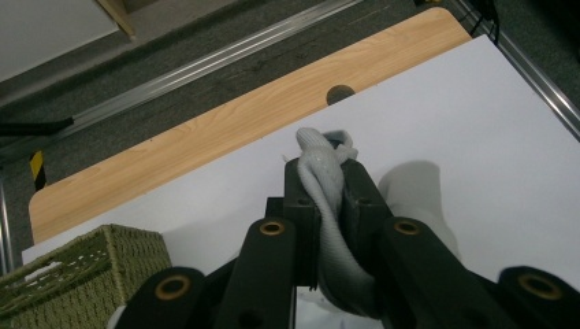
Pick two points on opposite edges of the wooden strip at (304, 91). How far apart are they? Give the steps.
Actual size ≈ 78.6 cm
Endpoints: (31, 220), (454, 21)
Size in the image = √((454 - 31)² + (220 - 21)²) = 467 px
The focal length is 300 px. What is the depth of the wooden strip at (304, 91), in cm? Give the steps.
Distance from the camera = focal length · actual size / size in the image = 300 · 78.6 / 467 = 50.5 cm
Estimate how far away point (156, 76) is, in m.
1.250
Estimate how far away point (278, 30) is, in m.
1.235
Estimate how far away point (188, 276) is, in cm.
6.0
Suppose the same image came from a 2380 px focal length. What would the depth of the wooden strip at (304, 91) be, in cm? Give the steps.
Distance from the camera = focal length · actual size / size in the image = 2380 · 78.6 / 467 = 400.6 cm
